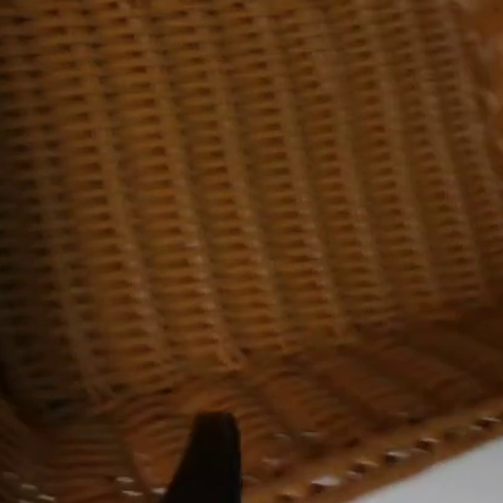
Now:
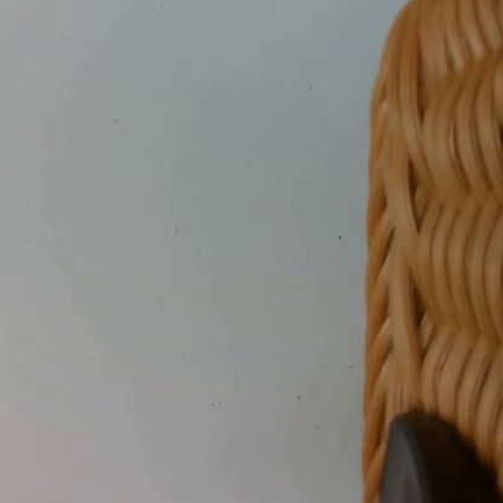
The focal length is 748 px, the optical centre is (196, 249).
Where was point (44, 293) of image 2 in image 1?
out of view
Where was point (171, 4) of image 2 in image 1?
out of view
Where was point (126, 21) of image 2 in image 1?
out of view
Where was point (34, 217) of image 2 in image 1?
out of view
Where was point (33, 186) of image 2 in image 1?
out of view
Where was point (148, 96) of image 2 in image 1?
out of view
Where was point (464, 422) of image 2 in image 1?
moved
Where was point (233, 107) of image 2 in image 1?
out of view
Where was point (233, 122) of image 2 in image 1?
out of view
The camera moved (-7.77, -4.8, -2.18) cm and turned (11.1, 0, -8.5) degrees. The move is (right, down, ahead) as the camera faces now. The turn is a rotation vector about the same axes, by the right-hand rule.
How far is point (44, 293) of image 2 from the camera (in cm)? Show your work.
Match in image 1: out of view, so can't triangulate
Depth ≈ 25.7 cm
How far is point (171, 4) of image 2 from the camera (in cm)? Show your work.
Match in image 1: out of view, so can't triangulate
Depth ≈ 29.9 cm
